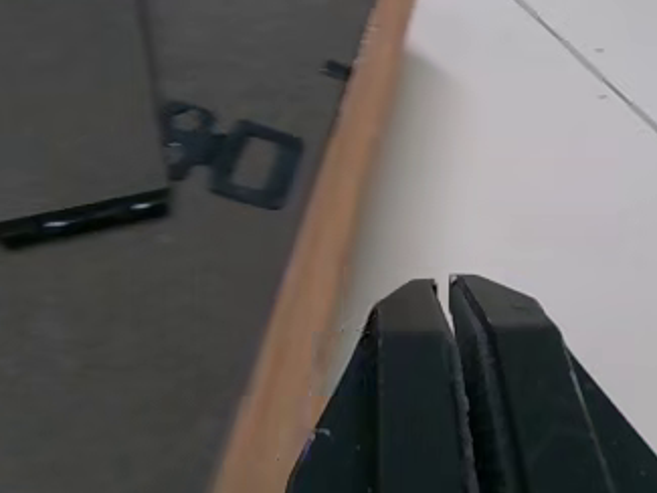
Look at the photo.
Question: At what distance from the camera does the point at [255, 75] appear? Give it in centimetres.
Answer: About 19 centimetres

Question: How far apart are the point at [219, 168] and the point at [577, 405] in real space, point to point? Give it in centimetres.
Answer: About 11 centimetres

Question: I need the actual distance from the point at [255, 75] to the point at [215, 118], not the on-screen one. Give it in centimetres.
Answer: About 2 centimetres

